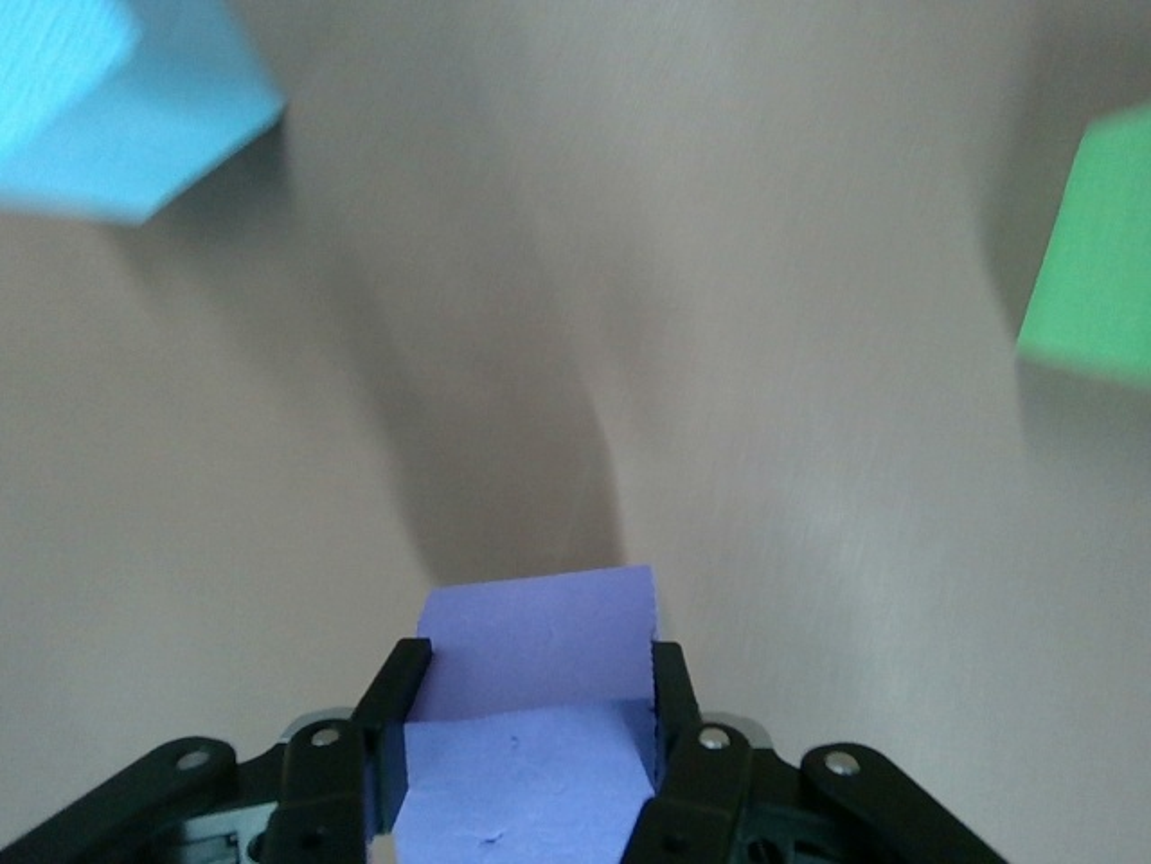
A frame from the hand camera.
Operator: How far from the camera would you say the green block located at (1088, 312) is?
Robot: I'd say 17.2 cm.
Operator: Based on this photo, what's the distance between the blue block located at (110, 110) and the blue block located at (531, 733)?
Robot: It's about 16.6 cm.
